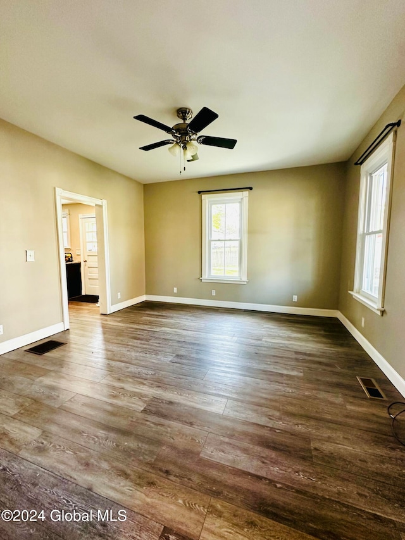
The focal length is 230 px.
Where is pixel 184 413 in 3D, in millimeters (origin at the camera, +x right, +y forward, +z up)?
(-142, 1790, -1129)

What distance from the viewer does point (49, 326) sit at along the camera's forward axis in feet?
11.1

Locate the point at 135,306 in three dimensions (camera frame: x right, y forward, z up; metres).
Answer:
(-1.51, 5.15, -0.82)

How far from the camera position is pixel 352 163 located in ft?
12.2

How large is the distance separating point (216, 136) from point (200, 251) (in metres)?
2.44

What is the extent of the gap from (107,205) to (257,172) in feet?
9.97

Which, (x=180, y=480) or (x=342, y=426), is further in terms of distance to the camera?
(x=342, y=426)

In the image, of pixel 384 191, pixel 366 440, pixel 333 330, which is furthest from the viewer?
pixel 333 330

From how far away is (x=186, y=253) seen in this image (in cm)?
525

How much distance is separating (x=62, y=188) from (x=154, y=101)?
2042 millimetres

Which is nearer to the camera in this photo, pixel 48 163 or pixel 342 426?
pixel 342 426

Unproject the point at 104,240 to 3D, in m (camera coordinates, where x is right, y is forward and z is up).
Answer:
(-1.88, 4.35, 0.56)

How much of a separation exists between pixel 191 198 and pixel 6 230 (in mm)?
3352

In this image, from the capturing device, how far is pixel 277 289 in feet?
15.2

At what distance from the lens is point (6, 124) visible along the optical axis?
107 inches

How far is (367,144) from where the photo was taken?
3078 mm

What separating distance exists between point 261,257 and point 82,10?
4033mm

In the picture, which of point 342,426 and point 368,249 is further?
point 368,249

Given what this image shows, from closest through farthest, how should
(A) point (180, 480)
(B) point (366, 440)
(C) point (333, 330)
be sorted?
(A) point (180, 480) → (B) point (366, 440) → (C) point (333, 330)

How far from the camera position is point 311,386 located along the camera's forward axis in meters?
2.16

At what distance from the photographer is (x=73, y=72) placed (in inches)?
78.4

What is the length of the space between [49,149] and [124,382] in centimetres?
334

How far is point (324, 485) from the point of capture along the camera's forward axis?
48.9 inches
